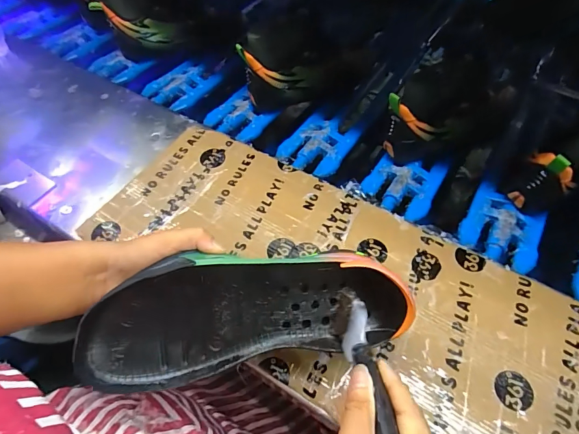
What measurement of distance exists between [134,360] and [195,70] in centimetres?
56.4

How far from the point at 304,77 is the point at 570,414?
1.754ft

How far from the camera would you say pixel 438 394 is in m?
0.350

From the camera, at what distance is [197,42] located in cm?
72.2

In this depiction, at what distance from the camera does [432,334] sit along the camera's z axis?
38.1 cm

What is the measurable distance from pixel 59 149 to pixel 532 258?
668 millimetres

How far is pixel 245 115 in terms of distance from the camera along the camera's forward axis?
2.083 ft

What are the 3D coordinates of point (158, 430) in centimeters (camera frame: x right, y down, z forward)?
(-11.6, 18.9, 33.6)

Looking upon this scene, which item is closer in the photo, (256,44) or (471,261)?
(471,261)

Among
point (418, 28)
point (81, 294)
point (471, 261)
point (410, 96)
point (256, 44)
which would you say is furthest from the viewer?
point (418, 28)

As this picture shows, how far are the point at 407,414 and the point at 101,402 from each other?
268 millimetres

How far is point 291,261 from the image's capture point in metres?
0.314

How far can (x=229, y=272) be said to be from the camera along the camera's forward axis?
32.1 cm

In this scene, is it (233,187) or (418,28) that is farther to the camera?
(418,28)

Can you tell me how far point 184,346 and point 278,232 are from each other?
18.0 cm

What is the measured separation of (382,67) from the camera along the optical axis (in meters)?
0.699

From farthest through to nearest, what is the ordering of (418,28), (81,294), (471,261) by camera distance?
(418,28)
(471,261)
(81,294)

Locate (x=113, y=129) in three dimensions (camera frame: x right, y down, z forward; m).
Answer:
(-0.269, -0.135, 0.583)

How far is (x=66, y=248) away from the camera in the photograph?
1.047 feet

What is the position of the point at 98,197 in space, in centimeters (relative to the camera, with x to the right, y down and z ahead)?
(-24.8, -2.5, 49.5)

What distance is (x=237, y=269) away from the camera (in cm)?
32.1

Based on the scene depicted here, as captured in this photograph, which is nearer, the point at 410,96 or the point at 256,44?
the point at 410,96

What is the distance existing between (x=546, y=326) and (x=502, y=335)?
0.047 m
